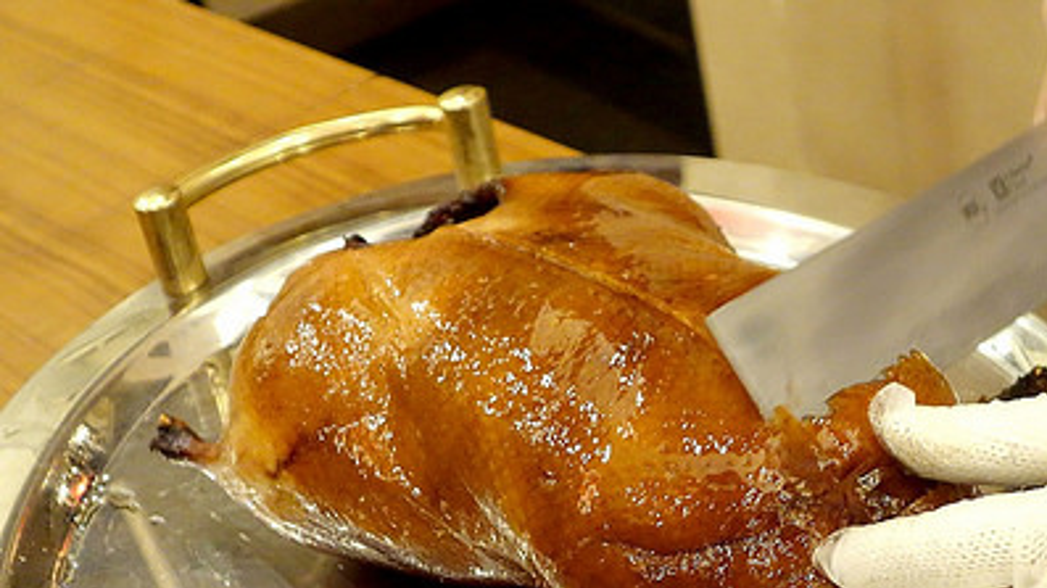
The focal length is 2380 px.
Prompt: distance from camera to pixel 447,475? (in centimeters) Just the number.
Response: 66.3

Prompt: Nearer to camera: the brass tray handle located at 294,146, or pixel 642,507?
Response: pixel 642,507

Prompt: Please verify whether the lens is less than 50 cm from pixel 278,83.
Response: no

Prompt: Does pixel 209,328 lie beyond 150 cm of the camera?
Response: no

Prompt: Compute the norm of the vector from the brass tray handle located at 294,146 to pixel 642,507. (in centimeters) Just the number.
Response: 28.5

